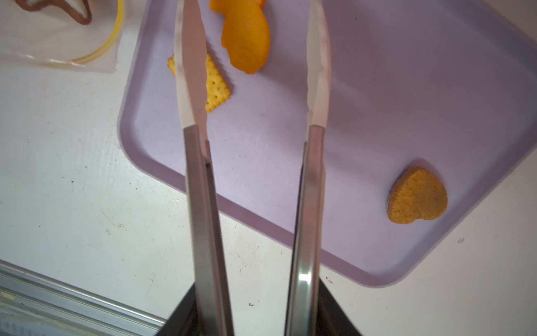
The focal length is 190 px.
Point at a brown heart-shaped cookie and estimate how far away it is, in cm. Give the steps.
Location: (418, 195)
Edge pixels: (411, 168), (419, 218)
Size in the image = √((419 − 411)² + (218 − 168)²) = 51 px
Physical size ≈ 4.8 cm
Distance = focal length × physical size ÷ size in the image = 190 × 4.8 ÷ 51 = 17.9 cm
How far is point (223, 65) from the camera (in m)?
0.158
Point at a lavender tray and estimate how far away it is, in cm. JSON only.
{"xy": [433, 98], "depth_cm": 15.7}
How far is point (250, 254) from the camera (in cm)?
21.7
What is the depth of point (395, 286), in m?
0.219
